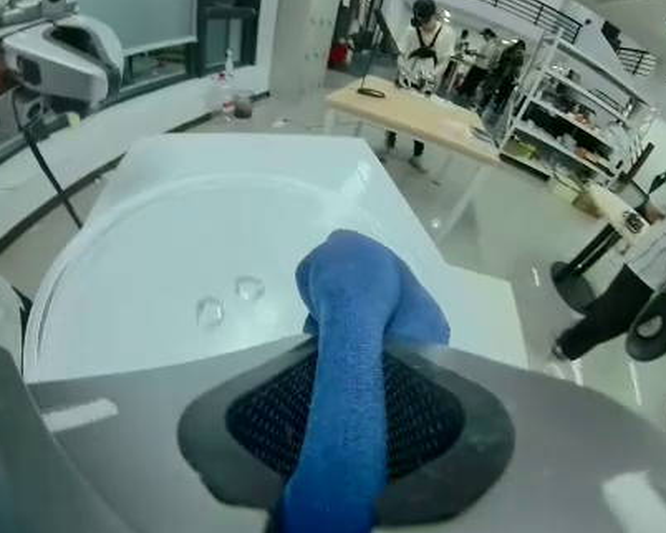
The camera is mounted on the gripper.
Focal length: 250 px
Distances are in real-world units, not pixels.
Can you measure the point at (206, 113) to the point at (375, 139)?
72.0 inches.
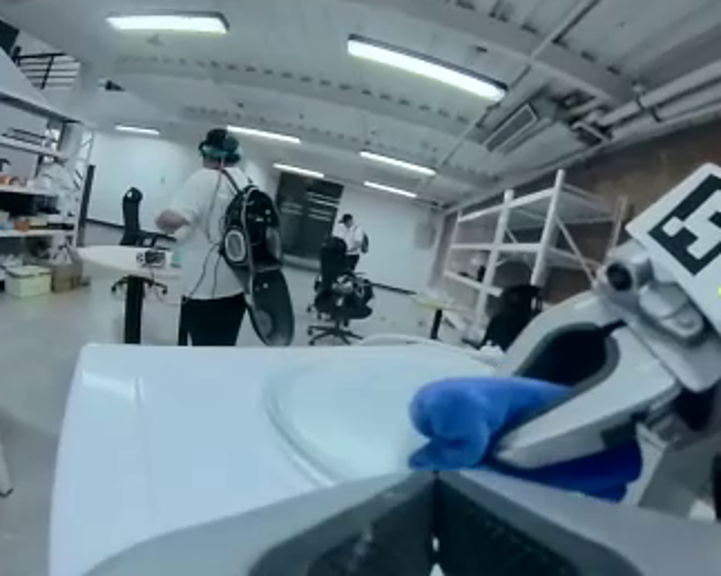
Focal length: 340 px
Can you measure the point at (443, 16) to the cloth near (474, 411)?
98.6 inches.
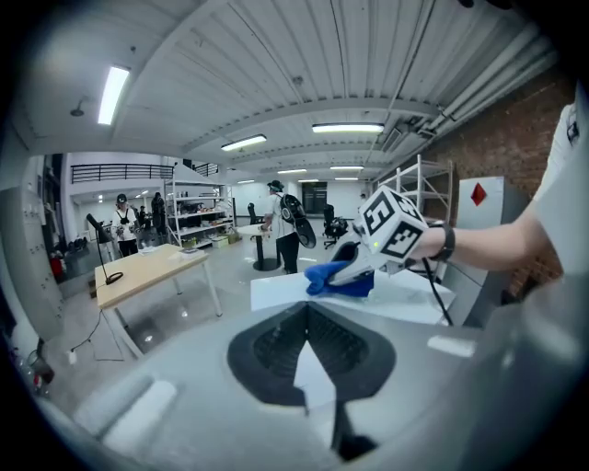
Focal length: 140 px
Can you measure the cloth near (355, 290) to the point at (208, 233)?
186.8 inches.
